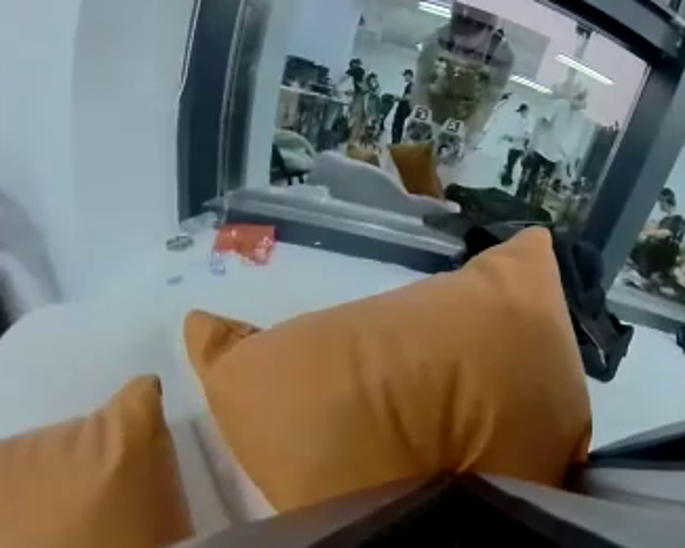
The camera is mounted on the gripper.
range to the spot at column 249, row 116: 81.0 centimetres
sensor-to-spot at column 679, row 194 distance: 54.2 centimetres
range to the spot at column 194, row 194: 69.6 centimetres
